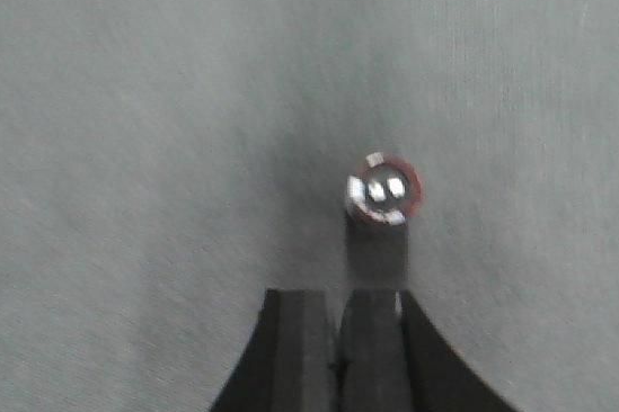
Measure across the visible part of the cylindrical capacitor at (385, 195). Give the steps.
Real span ≈ 3.0 cm
Opposite edges: (354, 170), (409, 214)
Apparent span = sqrt((409 - 354)^2 + (214 - 170)^2) = 70 px
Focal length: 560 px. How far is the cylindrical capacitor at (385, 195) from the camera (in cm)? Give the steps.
Distance = focal length * real span / apparent span = 560 * 3.0 / 70 = 24.0 cm
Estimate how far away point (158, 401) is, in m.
0.251
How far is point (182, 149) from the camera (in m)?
0.275
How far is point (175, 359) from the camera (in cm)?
25.5
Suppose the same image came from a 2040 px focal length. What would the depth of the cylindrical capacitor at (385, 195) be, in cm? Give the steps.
Distance = focal length * real span / apparent span = 2040 * 3.0 / 70 = 87.4 cm
